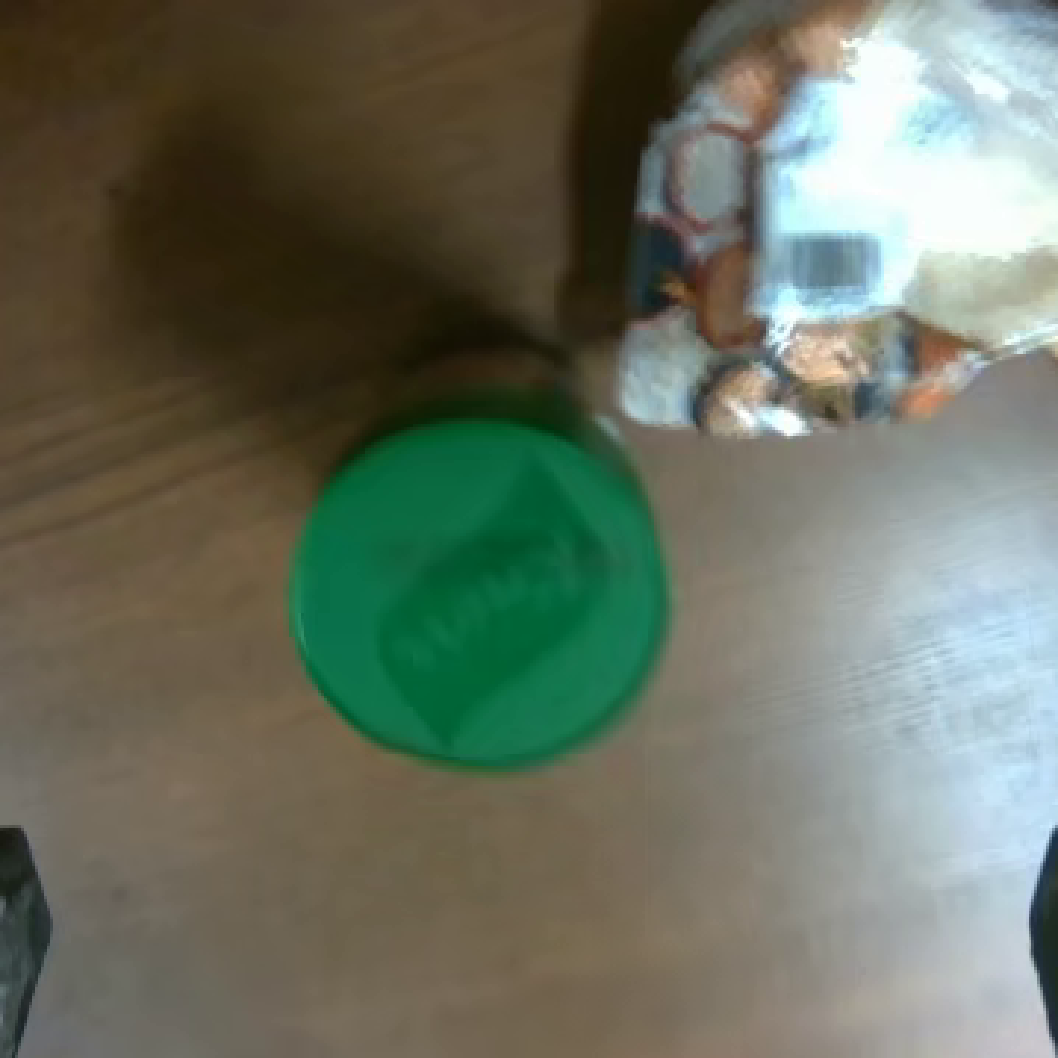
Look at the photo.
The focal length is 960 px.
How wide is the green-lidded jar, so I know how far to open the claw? about 6.6cm
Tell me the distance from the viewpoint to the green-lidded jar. about 16.2cm
